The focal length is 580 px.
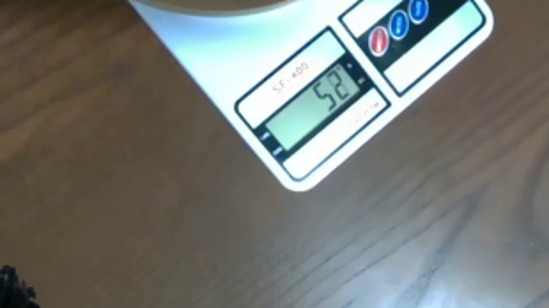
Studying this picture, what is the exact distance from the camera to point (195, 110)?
12.68 inches

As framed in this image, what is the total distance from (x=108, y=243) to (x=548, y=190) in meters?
0.25

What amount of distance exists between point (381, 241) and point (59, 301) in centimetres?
17.8

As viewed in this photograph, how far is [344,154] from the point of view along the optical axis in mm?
311

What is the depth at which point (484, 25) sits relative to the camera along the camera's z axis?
0.31 meters

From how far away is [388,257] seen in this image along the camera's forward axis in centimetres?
32.6

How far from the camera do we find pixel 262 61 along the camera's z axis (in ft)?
1.00

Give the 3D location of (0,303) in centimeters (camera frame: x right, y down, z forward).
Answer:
(-4.3, 2.3, 9.4)

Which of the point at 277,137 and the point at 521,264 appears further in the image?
the point at 521,264

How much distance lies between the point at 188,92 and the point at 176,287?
0.11m

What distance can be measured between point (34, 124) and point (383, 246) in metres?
0.20

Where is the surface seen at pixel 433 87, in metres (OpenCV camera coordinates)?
(0.092, -0.038, 0.325)

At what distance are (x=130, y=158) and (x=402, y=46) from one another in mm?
161

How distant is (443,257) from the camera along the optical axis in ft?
1.07

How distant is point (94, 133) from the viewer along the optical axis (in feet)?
1.05

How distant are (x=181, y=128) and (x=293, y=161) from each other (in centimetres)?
6.5

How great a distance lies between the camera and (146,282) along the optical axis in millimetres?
324

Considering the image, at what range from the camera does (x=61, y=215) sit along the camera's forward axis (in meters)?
0.32

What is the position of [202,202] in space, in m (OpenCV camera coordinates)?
(-0.039, 0.026, 0.323)
